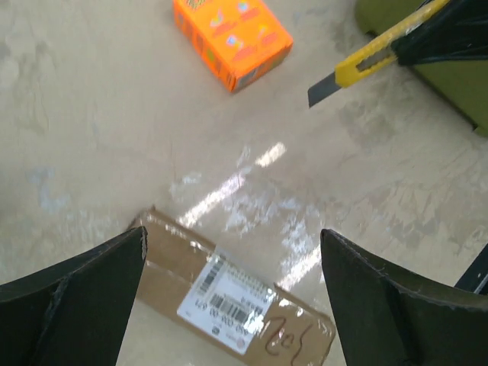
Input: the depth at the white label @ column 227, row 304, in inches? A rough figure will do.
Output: 11 inches.
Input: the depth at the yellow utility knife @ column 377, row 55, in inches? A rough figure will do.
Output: 8 inches.
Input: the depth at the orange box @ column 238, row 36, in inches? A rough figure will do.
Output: 15 inches.
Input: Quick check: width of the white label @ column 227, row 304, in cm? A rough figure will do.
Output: 8 centimetres.
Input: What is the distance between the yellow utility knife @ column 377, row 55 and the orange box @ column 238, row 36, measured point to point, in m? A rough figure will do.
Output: 0.23 metres.
